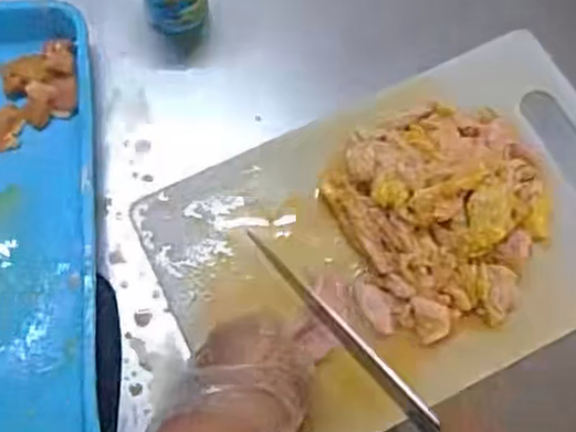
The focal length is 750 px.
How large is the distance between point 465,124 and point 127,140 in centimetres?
28.2

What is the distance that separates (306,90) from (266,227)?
257mm

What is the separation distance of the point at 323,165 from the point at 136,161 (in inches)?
6.20

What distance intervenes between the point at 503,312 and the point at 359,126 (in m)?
0.187

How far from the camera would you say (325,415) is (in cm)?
56.6

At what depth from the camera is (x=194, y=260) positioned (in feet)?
1.971

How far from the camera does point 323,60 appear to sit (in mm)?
811

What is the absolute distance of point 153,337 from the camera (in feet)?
1.915

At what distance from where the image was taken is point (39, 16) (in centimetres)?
62.3

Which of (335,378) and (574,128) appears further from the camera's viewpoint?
(574,128)

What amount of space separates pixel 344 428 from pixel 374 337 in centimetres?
7.7

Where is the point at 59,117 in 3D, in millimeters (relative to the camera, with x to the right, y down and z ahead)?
(-195, -84, 622)

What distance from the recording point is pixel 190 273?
0.597 meters

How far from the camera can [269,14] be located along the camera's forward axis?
79.8 centimetres

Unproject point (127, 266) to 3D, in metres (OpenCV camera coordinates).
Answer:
(-0.130, 0.040, 0.595)

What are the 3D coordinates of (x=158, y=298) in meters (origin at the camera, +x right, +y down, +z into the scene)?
(-0.104, 0.065, 0.591)

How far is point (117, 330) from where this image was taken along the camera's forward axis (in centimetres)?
59.4

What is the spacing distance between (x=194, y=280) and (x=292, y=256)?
0.081 metres

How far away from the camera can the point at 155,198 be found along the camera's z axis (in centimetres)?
60.8
